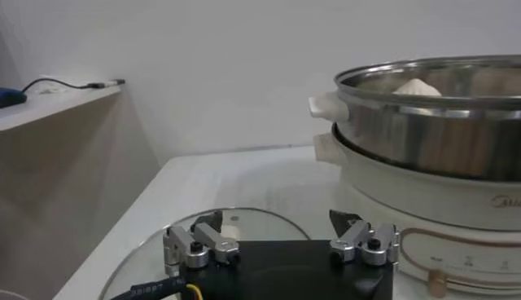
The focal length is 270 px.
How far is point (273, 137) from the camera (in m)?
0.718
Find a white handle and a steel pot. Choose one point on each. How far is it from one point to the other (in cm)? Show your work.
White handle: pixel (328, 108), depth ≈ 32.5 cm
Steel pot: pixel (449, 134), depth ≈ 22.8 cm
Offset in the image plane ≈ 8.9 cm
Depth offset = 32.5 - 22.8 = 9.7 cm
Total distance = sqrt(offset in the image plane^2 + depth offset^2) = sqrt(8.9^2 + 9.7^2) = 13.2 cm
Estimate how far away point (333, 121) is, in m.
0.328
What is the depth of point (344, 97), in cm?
31.6
